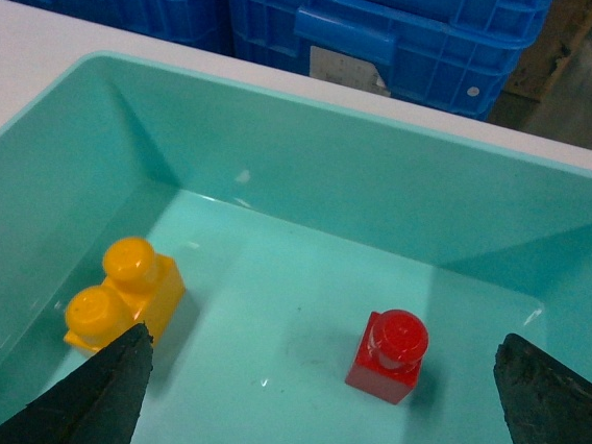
Q: If the left half of the photo were blacked out, could you still see the red block at [390, 356]?
1. no
2. yes
A: 2
Q: Would a gripper nudging the red block at [390, 356] straight to the image's closest side edge push it left or right?
1. right
2. left
A: 1
